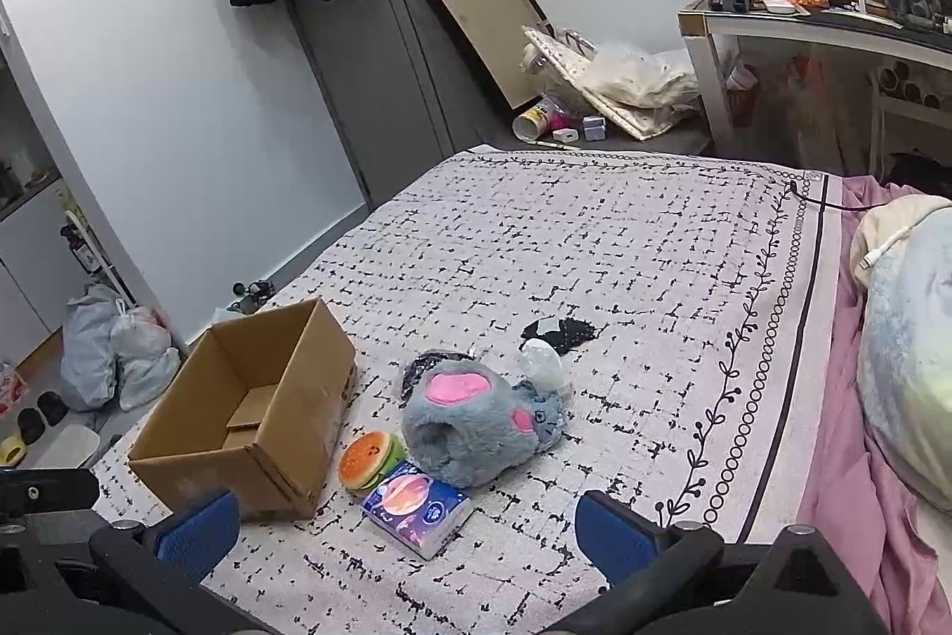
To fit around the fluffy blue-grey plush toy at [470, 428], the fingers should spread 0.098 m.
